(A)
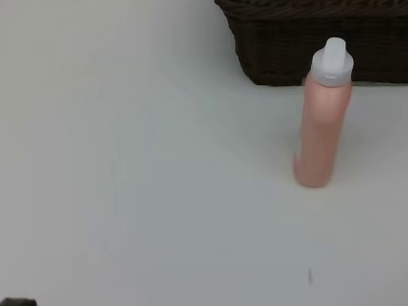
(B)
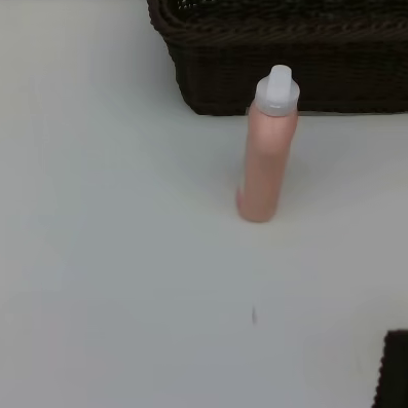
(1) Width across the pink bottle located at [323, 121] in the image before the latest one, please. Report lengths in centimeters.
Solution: Somewhere near 2.9 cm.
